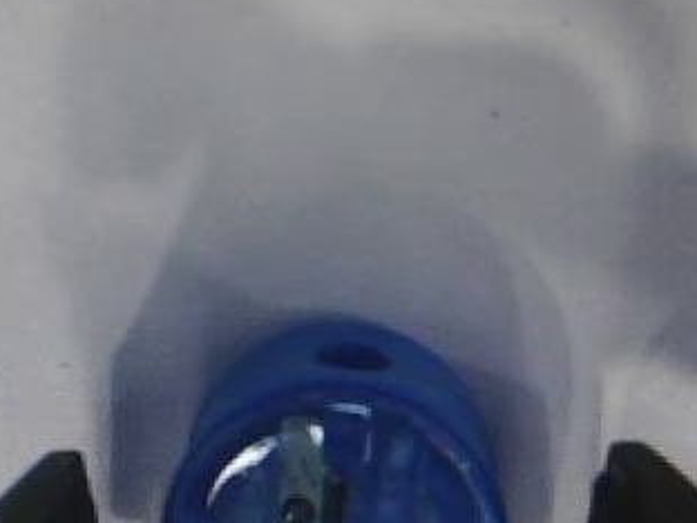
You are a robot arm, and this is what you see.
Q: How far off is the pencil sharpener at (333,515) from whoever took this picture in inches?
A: 4.5 inches.
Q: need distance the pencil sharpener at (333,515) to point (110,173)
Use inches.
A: 1.7 inches.
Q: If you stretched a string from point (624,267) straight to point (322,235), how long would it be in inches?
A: 1.3 inches.
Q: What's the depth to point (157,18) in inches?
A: 4.5 inches.
